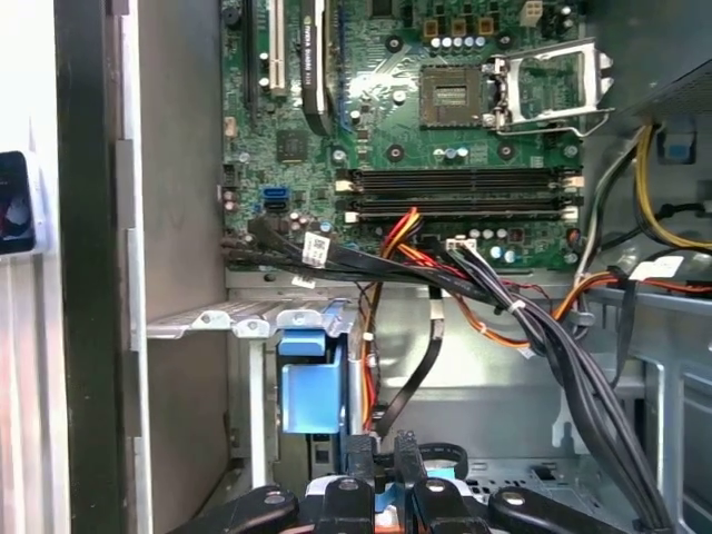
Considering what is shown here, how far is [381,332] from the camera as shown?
0.324 m

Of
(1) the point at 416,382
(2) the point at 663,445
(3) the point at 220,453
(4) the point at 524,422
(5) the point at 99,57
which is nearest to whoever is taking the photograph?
(5) the point at 99,57

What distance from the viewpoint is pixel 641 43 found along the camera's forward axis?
0.239 metres

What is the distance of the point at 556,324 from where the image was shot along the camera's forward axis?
0.789 feet

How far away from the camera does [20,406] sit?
0.339 meters

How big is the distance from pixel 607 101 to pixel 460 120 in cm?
9.0

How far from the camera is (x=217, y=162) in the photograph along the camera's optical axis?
0.301 metres

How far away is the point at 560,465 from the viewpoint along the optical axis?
0.318 meters

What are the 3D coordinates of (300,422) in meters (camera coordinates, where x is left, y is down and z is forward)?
(0.020, 0.058, 0.169)

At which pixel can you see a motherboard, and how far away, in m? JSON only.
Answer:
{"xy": [445, 124], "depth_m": 0.299}

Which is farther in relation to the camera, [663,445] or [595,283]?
[595,283]

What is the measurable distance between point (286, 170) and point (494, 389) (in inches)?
8.54

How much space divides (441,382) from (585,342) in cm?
10.1

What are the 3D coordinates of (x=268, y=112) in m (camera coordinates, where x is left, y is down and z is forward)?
(0.059, -0.110, 0.304)

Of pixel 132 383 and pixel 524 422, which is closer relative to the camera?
pixel 132 383

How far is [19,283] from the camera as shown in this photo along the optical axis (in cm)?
33.5

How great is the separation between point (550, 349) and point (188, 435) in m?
0.204

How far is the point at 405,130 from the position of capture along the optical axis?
30.2 cm
